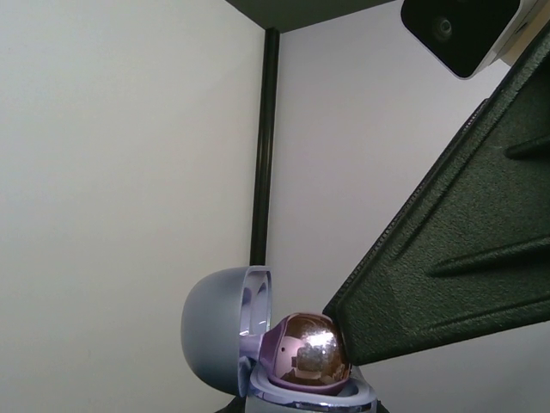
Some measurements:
1. How far is pixel column 291, row 169 beyond pixel column 453, row 162 as seen from the camera, in centimetres? Number only.
81.8
2. Check whether the distance from the camera to pixel column 64, row 57 exceeds 30cm. Yes or no?
Yes.
3. Range to pixel column 426, row 229, in centimetres? Number only.
7.7
4. Quick one: depth of pixel column 500, row 218, in centimetres? Number only.
7.4
5. Which is nearer to the camera, would you say: pixel column 115, row 17 or pixel column 263, row 108?
pixel column 115, row 17
6. how far is it pixel column 426, row 229 to pixel column 453, row 162
Report lengths in centimetres. Number only.
1.6
7. How far off is pixel column 500, row 218 from pixel column 291, row 169, in centimetres? Number only.
82.7
8. Next, the distance between pixel column 115, row 17 and pixel column 263, row 108. Report lengths in centimetres. Number only.
38.0
